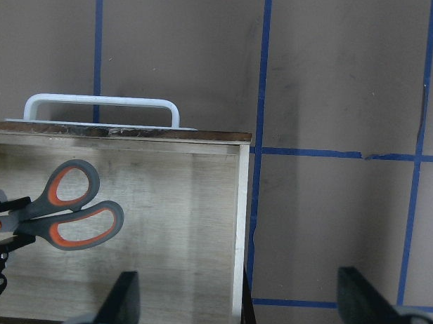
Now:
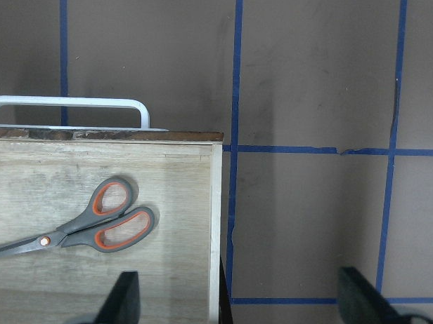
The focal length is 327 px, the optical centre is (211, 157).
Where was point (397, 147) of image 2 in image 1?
[424, 153]
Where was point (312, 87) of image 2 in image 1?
[338, 91]
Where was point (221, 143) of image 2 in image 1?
[248, 143]
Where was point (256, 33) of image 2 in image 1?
[284, 37]
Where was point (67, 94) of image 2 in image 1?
[99, 93]
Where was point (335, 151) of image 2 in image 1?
[360, 156]
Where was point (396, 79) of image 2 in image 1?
[424, 85]
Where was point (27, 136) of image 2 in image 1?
[66, 132]
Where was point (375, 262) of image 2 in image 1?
[398, 269]
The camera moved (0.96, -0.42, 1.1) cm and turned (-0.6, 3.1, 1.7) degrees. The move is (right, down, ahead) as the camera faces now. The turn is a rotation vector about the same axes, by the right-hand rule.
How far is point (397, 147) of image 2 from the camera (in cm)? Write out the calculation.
In image 1: (424, 153)
Lens distortion: small
With the camera's turn undone = (424, 153) rotated by (0.6, -3.1, -1.7) degrees = (399, 144)
Disparity in y = 144 − 147 = -3 px, too small to triangulate
Depth ≈ 48.8 cm
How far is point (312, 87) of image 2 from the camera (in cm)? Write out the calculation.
In image 1: (338, 91)
Lens distortion: small
With the camera's turn undone = (338, 91) rotated by (0.6, -3.1, -1.7) degrees = (316, 85)
Disparity in x = 316 − 312 = 4 px, too small to triangulate
Depth ≈ 47.2 cm
